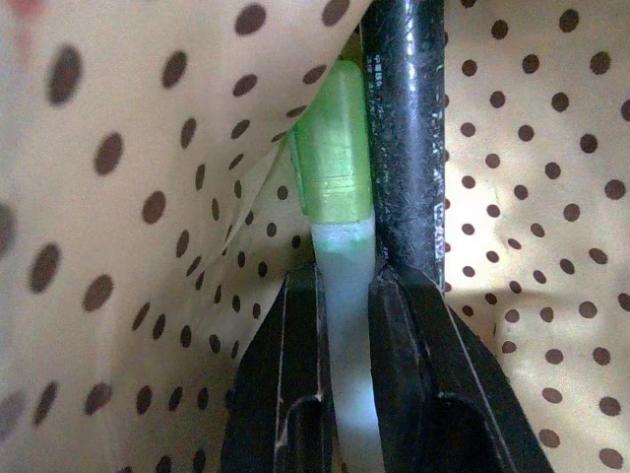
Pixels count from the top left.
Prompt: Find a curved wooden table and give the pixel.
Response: no curved wooden table visible

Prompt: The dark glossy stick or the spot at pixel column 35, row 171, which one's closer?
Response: the spot at pixel column 35, row 171

